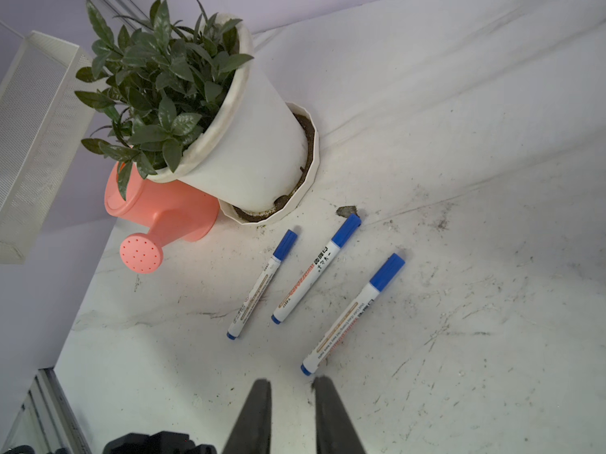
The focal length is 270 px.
What's the approach-axis offset to the potted plant from the fingertips (centimetres)? around 17.0 cm
What's the approach-axis offset to the blue cap @ (394, 264) from the fingertips (centimetres)? around 14.7 cm
What's the approach-axis offset to the pink watering can from the fingertips (centimetres)? around 25.8 cm
What's the approach-axis offset to the blue-capped pen @ (283, 249) from the fingertips (centimetres)? around 21.5 cm
